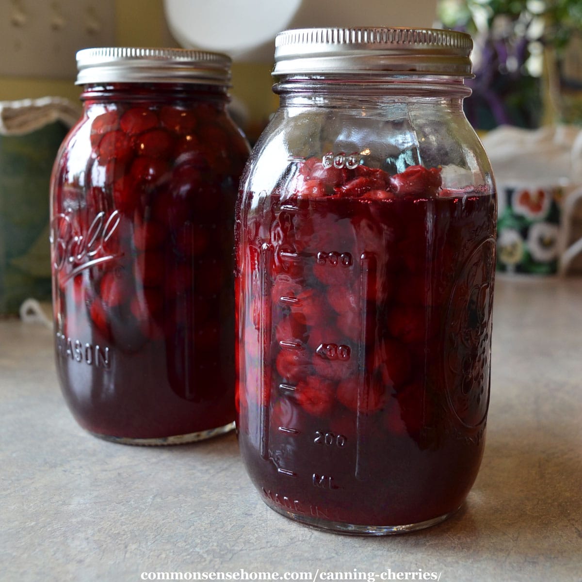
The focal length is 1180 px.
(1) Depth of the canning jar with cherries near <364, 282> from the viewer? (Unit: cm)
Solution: 42.0 cm, roughly.
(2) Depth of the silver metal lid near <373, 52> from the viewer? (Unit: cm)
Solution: 40.8 cm, roughly.
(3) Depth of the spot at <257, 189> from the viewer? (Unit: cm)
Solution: 43.9 cm, roughly.
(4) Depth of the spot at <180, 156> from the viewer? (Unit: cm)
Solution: 49.1 cm, roughly.
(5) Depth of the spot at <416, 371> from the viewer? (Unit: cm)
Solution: 42.9 cm, roughly.
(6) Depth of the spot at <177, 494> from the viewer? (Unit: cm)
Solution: 47.3 cm, roughly.
